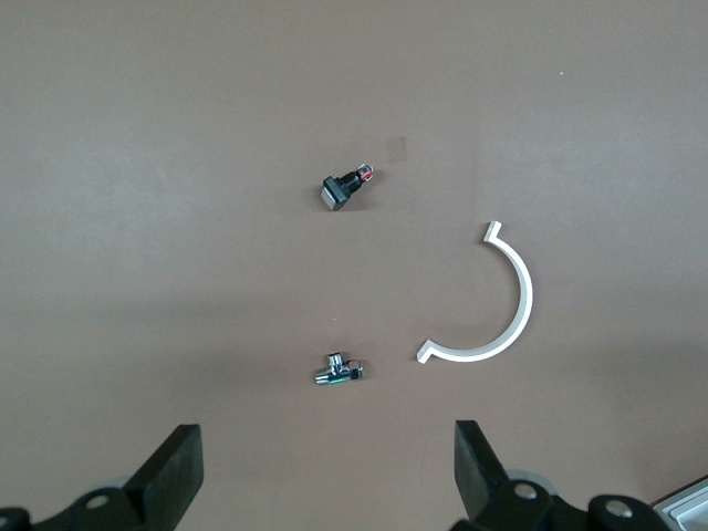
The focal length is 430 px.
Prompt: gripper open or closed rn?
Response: It's open, with a clear gap between the two fingers.

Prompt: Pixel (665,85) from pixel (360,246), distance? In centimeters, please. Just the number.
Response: 40.7

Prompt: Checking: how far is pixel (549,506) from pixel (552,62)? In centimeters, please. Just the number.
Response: 53.8

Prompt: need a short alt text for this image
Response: Wrist camera view of a robot gripper over a plain surface with a few small parts and a white curved piece.

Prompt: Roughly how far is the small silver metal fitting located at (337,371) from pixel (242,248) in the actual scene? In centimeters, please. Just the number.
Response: 19.6

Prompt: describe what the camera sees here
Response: A plain grey-beige surface with three separate items on it: a white curved piece with bent ends, a small shiny silver fitting with a bit of green, and a small black part with a red detail at one end. Two dark gripper fingers come in from the bottom edge, and part of a light grey object shows in the lower right corner.

